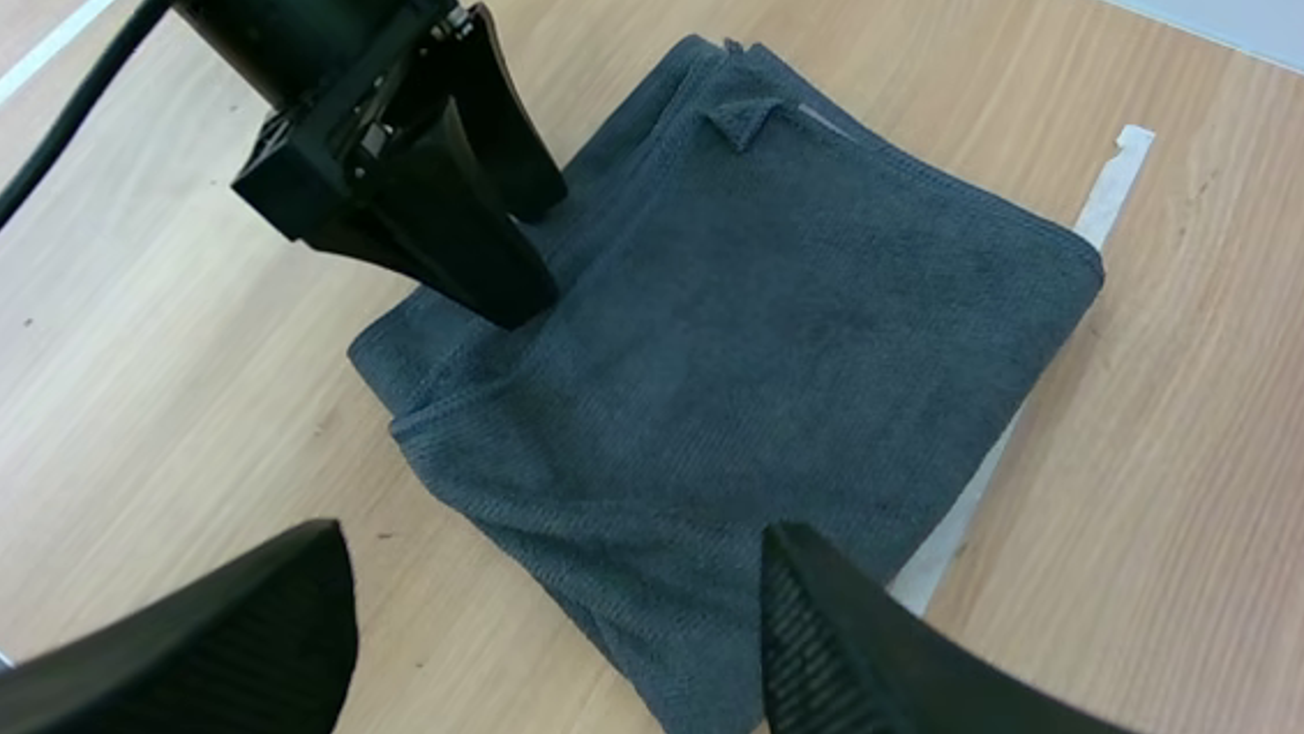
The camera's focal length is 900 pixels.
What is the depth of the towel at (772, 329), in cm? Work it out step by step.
Real size ≈ 20.3 cm
Endpoints: (524, 564), (939, 173)
Size in pixels = √((939 - 524)² + (564 - 173)²) = 570 px
Distance = focal length · real size / size in pixels = 900 · 20.3 / 570 = 32.1 cm
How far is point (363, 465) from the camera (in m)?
0.32
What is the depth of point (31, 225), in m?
0.37
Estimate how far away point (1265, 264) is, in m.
0.33
